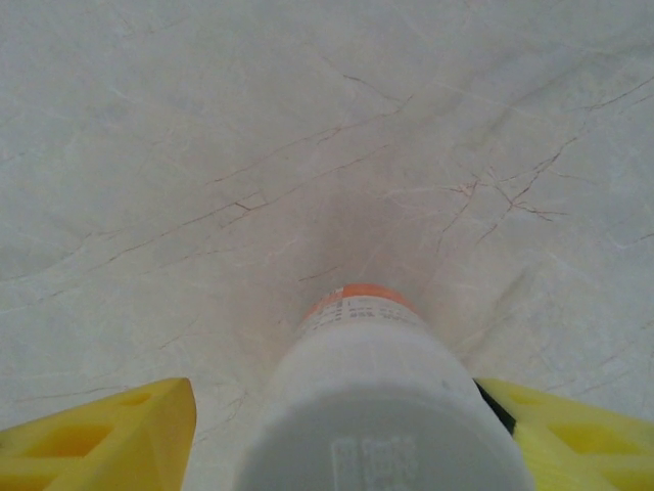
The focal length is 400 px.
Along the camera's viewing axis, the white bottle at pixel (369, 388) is 59mm out.
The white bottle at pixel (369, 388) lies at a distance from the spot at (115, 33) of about 141mm.
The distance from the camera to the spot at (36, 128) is 137mm.
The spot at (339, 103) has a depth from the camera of 130mm.
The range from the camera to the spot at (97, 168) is 136mm.
